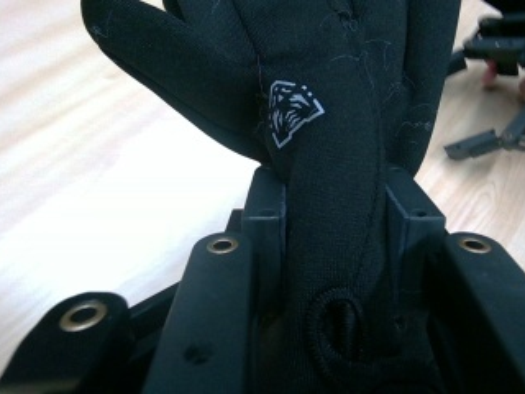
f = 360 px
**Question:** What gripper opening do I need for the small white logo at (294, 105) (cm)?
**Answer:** 1.4 centimeters.

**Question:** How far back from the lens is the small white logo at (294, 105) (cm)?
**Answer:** 9.5 centimeters.

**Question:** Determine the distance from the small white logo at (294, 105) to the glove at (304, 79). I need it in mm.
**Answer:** 8 millimeters.

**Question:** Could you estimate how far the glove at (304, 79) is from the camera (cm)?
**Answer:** 9.5 centimeters.

